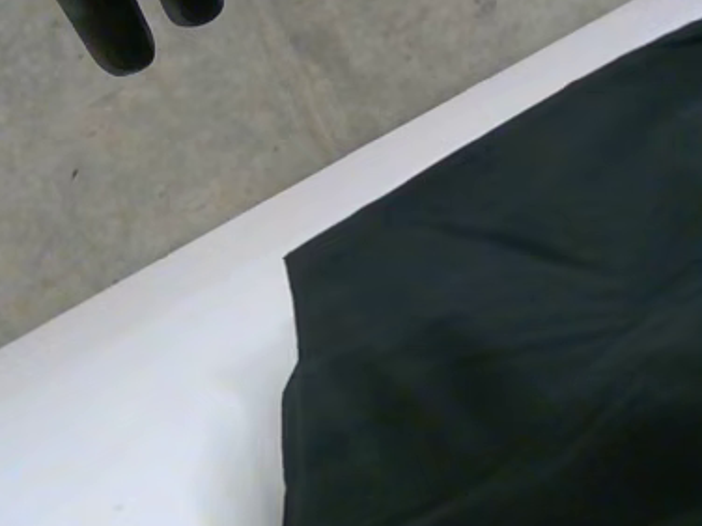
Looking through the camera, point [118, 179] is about 25.2 in away.
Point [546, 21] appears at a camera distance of 29.3 in.
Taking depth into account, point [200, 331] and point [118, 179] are 7.2 in apart.
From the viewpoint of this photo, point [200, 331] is 21.2 in away.
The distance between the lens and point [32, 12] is 23.3 in.
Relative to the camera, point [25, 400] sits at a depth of 21.6 in.
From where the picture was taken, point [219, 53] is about 25.4 in away.
